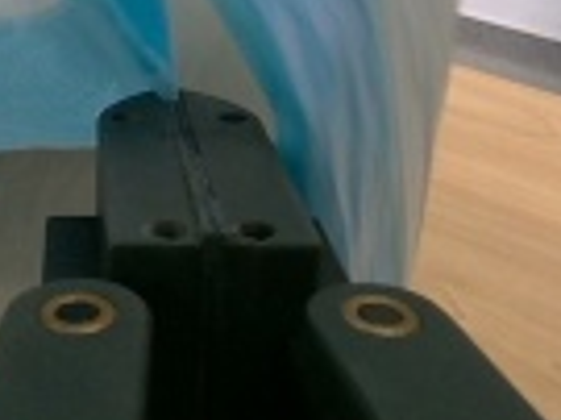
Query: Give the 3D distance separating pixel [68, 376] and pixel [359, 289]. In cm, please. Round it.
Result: 3
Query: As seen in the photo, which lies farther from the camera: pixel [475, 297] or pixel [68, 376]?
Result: pixel [475, 297]
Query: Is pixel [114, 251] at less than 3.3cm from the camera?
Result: No
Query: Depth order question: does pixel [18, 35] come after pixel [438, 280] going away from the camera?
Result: No
